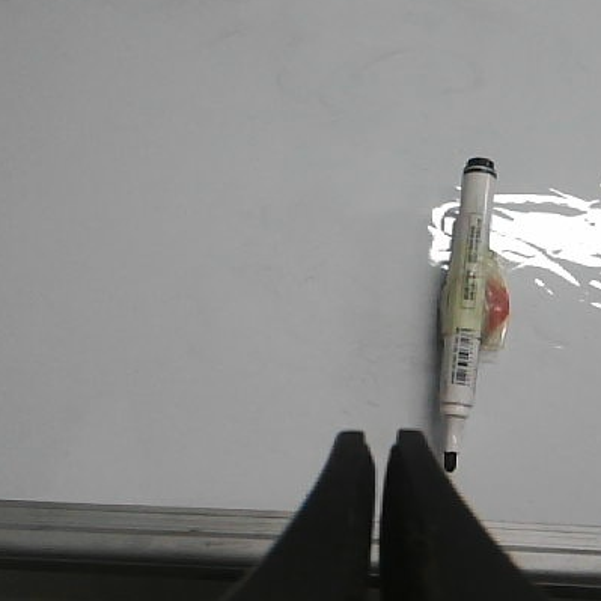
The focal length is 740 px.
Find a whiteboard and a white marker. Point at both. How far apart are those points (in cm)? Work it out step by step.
Whiteboard: at (184, 155), depth ≈ 37.1 cm
White marker: at (464, 288), depth ≈ 31.8 cm
Difference across the image ≈ 14.9 cm
Depth difference = 37.1 - 31.8 = 5.3 cm
Straight-line distance = sqrt(difference across the image^2 + depth difference^2) = sqrt(14.9^2 + 5.3^2) = 15.8 cm
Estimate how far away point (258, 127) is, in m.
0.380
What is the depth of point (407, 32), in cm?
40.7
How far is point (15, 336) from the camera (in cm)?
32.9
